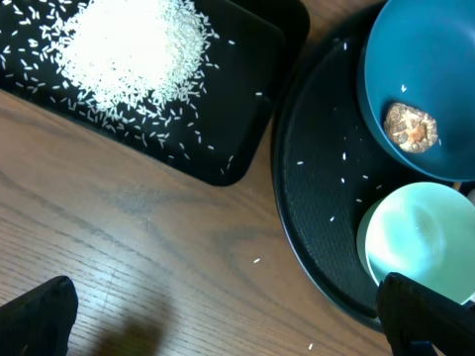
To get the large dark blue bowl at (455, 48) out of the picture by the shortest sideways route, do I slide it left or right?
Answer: right
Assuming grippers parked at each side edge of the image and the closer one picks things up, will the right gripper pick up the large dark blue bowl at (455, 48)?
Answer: yes
